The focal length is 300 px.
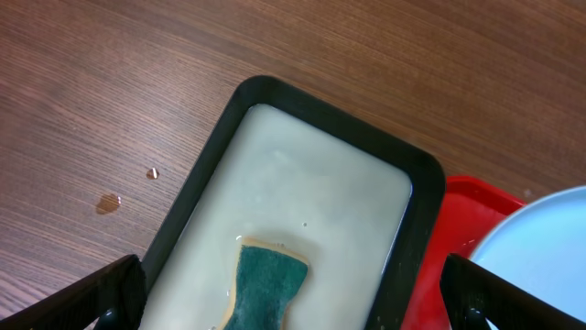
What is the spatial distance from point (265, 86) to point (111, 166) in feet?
0.48

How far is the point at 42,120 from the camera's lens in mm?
250

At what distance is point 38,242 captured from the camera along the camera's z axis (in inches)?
9.11

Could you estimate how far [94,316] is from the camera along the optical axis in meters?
0.07

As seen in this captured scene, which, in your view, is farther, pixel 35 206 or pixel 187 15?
pixel 187 15

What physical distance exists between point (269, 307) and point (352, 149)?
0.505 feet

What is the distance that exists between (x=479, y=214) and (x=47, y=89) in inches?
16.05

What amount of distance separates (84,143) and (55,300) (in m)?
0.23

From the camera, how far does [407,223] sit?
10.24 inches

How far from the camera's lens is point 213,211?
9.89 inches

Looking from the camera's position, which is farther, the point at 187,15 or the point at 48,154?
the point at 187,15

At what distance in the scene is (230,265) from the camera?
0.24 m

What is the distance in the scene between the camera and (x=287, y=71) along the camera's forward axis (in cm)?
28.9

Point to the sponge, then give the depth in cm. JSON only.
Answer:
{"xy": [265, 289], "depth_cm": 24.3}

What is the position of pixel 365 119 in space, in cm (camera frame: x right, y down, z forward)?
(7.0, -4.4, 28.8)

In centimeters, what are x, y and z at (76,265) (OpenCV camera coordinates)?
(-17.1, 7.8, 23.1)

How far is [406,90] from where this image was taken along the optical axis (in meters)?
0.30
